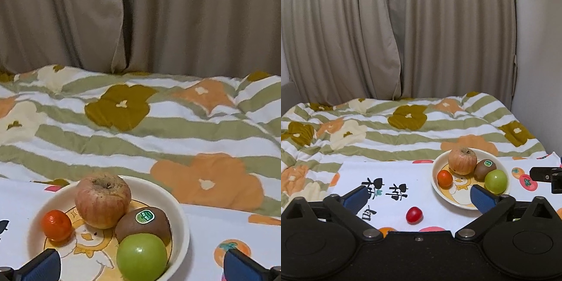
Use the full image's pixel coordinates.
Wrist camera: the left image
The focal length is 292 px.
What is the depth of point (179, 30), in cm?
115.6
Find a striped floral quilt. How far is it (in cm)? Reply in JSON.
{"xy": [135, 127], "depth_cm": 89.2}
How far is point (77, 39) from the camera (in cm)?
122.3
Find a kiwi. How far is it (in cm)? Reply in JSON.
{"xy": [144, 224], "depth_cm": 32.8}
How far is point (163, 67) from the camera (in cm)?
128.2
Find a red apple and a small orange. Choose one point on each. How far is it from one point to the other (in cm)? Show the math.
Red apple: pixel (101, 200), depth ≈ 33.3 cm
Small orange: pixel (57, 225), depth ≈ 34.4 cm
Difference in the image plane ≈ 6.5 cm
Depth difference = 34.4 − 33.3 = 1.1 cm
Total distance = √(difference in the image plane² + depth difference²) = √(6.5² + 1.1²) = 6.6 cm
